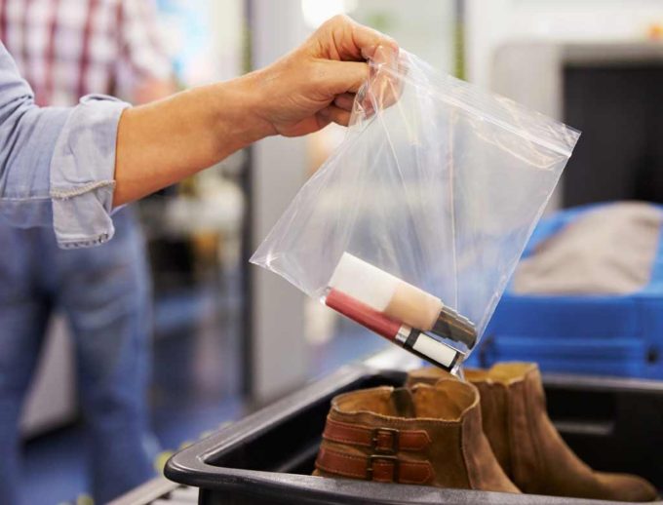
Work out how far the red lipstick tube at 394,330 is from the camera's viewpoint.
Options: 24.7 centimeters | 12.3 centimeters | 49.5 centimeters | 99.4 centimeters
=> 99.4 centimeters
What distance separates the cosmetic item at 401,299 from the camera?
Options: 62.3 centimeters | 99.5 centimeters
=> 99.5 centimeters
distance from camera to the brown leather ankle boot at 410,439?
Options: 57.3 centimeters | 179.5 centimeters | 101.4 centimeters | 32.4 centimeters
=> 101.4 centimeters
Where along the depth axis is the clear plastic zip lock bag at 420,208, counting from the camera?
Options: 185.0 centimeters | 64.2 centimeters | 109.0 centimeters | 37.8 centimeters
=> 109.0 centimeters
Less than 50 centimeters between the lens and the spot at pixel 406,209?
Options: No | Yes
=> No
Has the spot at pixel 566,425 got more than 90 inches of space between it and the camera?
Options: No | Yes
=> No
